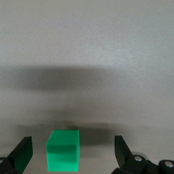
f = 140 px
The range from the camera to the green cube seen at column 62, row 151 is 0.149 m.
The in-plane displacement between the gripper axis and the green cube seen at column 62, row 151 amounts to 0.011 m to the left and 0.006 m down.
